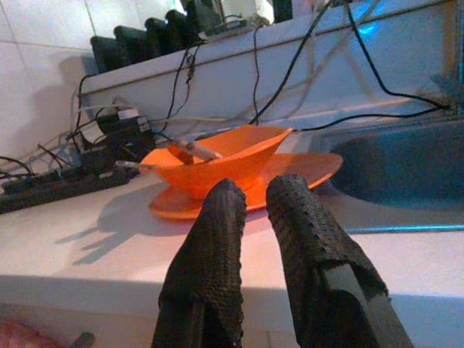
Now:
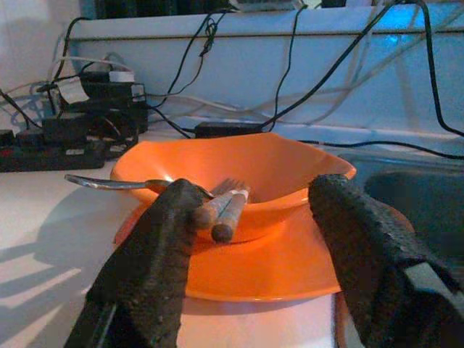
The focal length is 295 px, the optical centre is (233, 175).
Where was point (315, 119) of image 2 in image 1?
[291, 112]
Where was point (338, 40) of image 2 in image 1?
[292, 45]
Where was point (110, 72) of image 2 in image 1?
[118, 113]
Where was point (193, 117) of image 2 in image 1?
[193, 133]
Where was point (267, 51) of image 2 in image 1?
[239, 66]
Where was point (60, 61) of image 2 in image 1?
[77, 113]
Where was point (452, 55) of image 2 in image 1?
[381, 36]
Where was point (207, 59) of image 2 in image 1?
[193, 84]
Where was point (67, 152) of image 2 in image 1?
[100, 176]
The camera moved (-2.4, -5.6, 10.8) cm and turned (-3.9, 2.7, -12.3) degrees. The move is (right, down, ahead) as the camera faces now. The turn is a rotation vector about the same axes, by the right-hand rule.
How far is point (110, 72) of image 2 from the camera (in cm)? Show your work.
Match in image 1: (118, 113)
Lens distortion: small
With the camera's turn undone = (118, 113) rotated by (3.9, -2.7, 12.3) degrees = (118, 65)
Parallax in x = 118 − 110 = 8 px, too small to triangulate
Estimated depth ≈ 58.1 cm
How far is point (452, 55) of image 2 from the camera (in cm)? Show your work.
Match in image 1: (381, 36)
Lens distortion: small
With the camera's turn undone = (381, 36) rotated by (3.9, -2.7, 12.3) degrees = (397, 49)
Parallax in x = 397 − 452 = -55 px
Pixels from centre = 397 − 233 = 164 px
Depth = (focal length × move right − pixels from centre × move ahead) / parallax = (295 × (-2.4) − 164 × 10.8) / (-55) = (-708 − 1771.2) / (-55) = -2479.2 / (-55) = 45.1 cm
